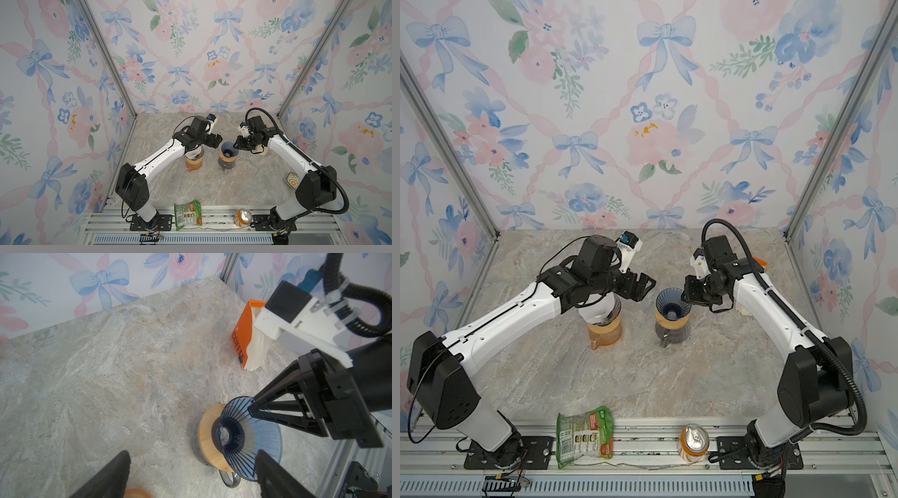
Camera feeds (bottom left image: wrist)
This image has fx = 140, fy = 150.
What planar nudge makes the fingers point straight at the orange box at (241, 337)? 6.0 inches right; 0.1 inches up
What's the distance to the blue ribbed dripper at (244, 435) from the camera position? 8.7 inches
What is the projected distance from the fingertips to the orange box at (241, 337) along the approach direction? 14.1 inches
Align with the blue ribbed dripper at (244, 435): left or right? right
